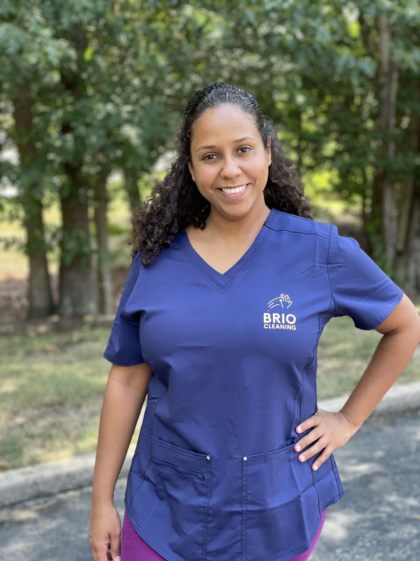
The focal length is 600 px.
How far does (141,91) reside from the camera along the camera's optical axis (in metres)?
8.49

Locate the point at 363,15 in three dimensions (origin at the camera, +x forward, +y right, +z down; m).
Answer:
(9.52, 2.45, -4.23)

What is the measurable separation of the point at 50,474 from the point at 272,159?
111 inches

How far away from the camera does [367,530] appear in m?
3.46

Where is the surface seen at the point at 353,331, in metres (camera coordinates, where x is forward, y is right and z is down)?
(7.81, 1.87, 0.67)

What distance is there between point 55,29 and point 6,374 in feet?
14.7

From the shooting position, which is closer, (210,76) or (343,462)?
(343,462)

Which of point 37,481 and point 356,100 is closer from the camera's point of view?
point 37,481

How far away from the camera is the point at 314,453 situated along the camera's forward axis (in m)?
1.79

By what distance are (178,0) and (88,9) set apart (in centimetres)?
125

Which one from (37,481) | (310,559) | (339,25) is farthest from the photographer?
(339,25)

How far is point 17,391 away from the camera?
18.2ft

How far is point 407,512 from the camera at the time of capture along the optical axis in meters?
3.63

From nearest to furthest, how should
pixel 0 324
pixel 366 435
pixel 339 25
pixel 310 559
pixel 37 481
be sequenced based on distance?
pixel 310 559
pixel 37 481
pixel 366 435
pixel 339 25
pixel 0 324

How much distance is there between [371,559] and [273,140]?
93.6 inches

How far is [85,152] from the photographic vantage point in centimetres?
853

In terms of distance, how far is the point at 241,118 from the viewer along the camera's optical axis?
5.73 feet

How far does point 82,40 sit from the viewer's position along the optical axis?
877 cm

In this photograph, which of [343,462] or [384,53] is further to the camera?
[384,53]

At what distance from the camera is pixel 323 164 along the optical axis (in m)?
11.3

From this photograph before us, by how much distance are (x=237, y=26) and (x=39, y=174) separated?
3.55 metres

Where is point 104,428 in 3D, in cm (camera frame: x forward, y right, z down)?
(188, -33, 47)

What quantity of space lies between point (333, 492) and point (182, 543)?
1.67 ft
